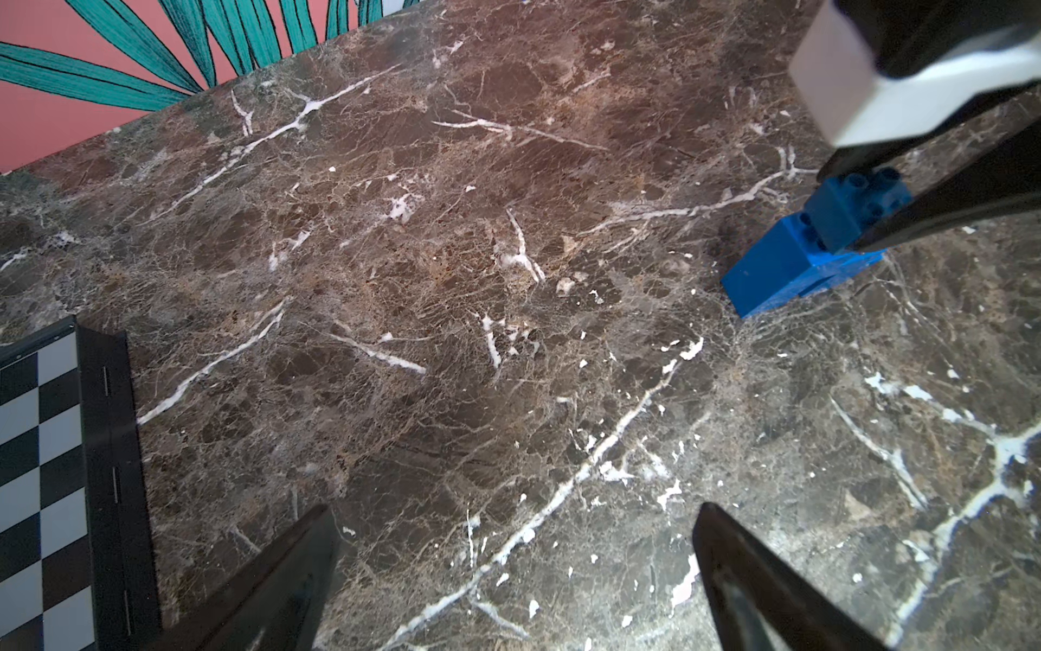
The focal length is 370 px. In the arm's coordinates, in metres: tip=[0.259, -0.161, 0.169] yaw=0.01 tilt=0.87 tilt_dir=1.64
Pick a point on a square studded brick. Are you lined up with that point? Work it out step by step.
Square studded brick: at (844, 212)
Spot straight below the gripper: (530, 497)
Offset right in the picture ≈ 0.153 m
Offset up in the picture ≈ 0.117 m
Picture right, in the arm's axes = (cos(yaw), sin(yaw)) = (cos(0.01), sin(0.01)) = (1.000, 0.010)
Picture up, in the arm's axes = (-sin(yaw), cos(yaw)) = (-0.010, 1.000)
Move = offset right * picture right + offset up * picture up = 0.153 * (1.000, 0.010) + 0.117 * (-0.010, 1.000) = (0.152, 0.119) m
Goal = tip + move = (0.259, -0.161) + (0.152, 0.119) = (0.411, -0.042) m
Length of the move = sqrt(0.152^2 + 0.119^2) = 0.193 m
Lined up (within 0.02 m)? 0.193 >= 0.02, so no
